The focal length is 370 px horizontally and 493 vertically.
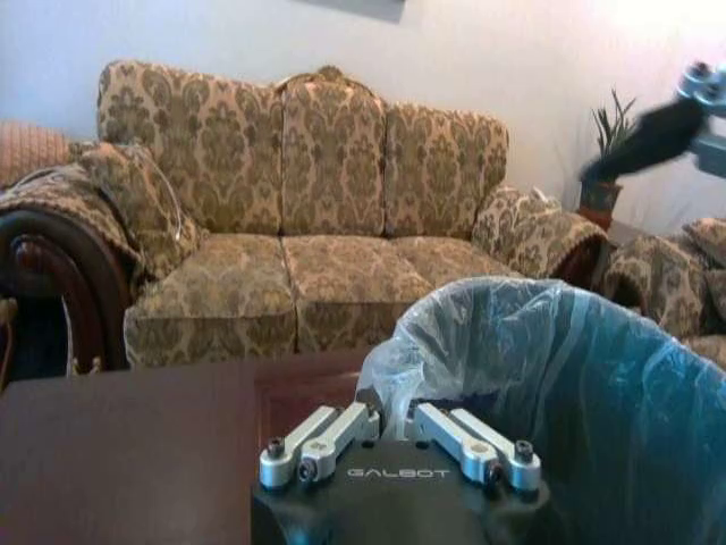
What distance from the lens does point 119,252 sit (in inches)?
44.34

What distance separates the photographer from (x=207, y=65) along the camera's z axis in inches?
69.46

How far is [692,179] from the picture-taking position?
271.4 centimetres

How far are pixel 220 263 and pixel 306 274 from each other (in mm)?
315

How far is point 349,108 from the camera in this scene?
5.855 feet

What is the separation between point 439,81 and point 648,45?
63.61 inches

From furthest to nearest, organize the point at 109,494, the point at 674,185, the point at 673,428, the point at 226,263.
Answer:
the point at 674,185 > the point at 226,263 > the point at 109,494 > the point at 673,428

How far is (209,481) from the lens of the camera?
59.2 centimetres

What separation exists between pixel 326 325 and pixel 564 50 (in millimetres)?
2159

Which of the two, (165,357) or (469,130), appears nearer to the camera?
(165,357)

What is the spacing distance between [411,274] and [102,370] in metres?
1.088

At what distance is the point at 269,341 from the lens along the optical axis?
4.044 ft

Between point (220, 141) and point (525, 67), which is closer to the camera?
point (220, 141)

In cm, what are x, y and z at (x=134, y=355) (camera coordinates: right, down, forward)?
(-71.2, 18.8, 112.5)

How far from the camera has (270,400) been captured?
0.770 meters

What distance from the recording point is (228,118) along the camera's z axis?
63.25 inches

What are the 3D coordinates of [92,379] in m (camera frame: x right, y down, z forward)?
(-0.571, 0.165, 0.762)

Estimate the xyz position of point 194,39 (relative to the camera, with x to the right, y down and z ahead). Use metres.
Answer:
(-0.809, -0.832, 1.730)

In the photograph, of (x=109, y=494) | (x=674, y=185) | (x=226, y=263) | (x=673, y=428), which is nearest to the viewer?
(x=673, y=428)

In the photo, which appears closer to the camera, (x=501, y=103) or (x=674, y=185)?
(x=501, y=103)

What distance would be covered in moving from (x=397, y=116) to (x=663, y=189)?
2.464m

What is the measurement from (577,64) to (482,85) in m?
0.729

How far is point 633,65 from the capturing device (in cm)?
255.2
